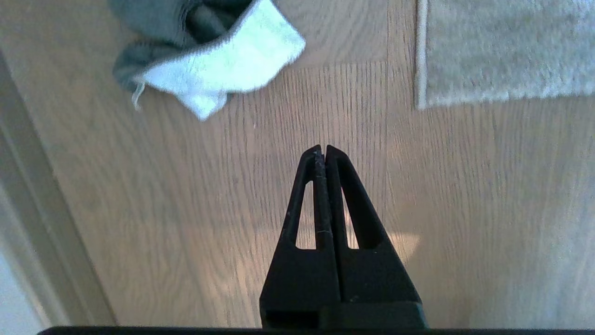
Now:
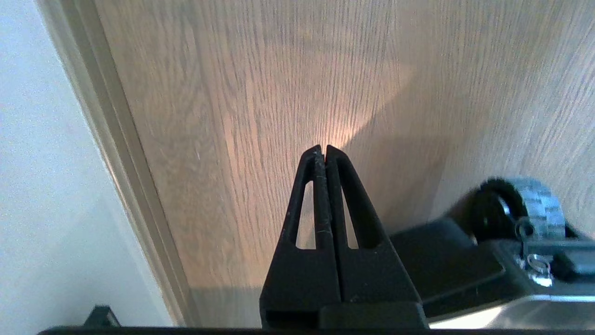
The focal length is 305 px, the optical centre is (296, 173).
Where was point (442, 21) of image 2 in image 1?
[439, 190]
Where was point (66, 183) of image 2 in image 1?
out of view
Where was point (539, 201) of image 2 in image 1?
out of view
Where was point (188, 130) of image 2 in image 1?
[168, 312]
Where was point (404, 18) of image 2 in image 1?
[398, 191]
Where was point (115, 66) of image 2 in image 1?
[84, 260]
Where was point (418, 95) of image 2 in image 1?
[422, 257]
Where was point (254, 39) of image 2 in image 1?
[237, 223]
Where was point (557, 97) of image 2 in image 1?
[573, 246]
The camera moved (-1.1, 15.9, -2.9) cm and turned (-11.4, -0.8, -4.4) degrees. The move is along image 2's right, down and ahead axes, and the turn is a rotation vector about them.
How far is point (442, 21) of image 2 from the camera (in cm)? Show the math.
In image 1: (439, 190)
Lens distortion: small
Without the rotation = (439, 190) rotated by (11.4, 0.8, 4.4) degrees = (446, 140)
Disparity in y = 140 - 21 = 119 px
Pixels from centre = 140 - 173 = -33 px
Depth = (focal length * move down - pixels from centre * move ahead) / disparity = (305 * 15.9 - (-33) * (-2.9)) / 119 = (4849.5 - 95.7) / 119 = 4753.8 / 119 = 39.9 cm
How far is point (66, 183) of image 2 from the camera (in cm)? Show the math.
In image 1: out of view, so can't triangulate
Depth by eye ~ 35.7 cm
